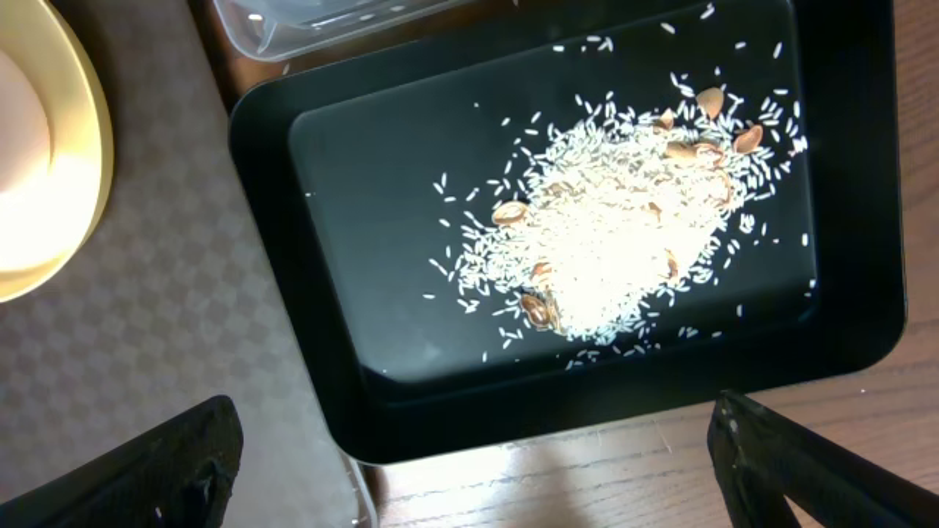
- How far off are the gripper fingertips from the black tray at (349, 131)? I need it in cm. Round it.
= 18
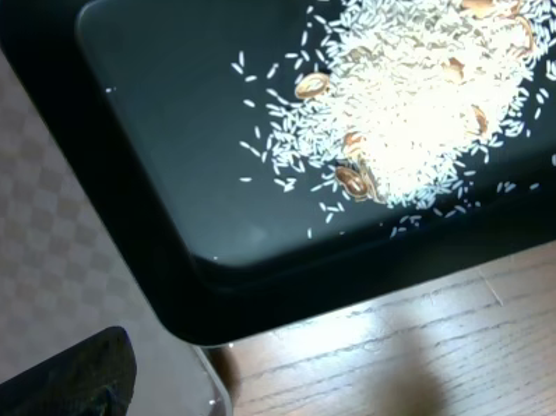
- How far off are the gripper fingertips from the black tray at (126, 24)? I need it in cm. Round it.
= 20
